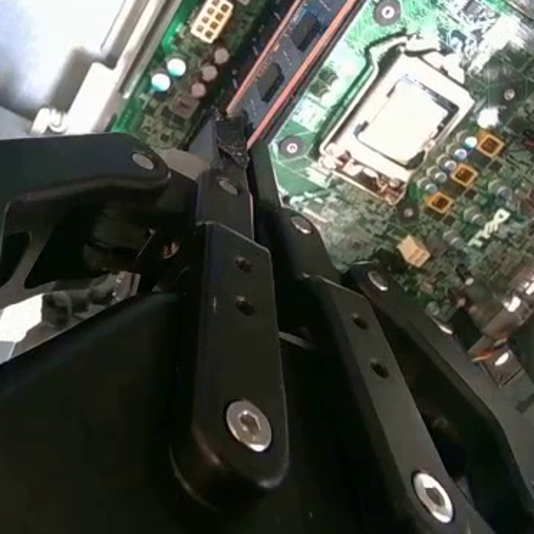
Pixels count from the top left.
- As a diptych made by cutting this image in two, which panel shows the part of the green motherboard at (504, 207), left or right?
Options: right | left
- right
- Pushed sideways the short way to the frame's border, which border does the green motherboard at (504, 207) hit, left or right?
Options: left | right
- right
- Which of the image's two halves, left or right, should you print if you want the CPU socket at (415, 102) out of the print?
Options: right | left
- left
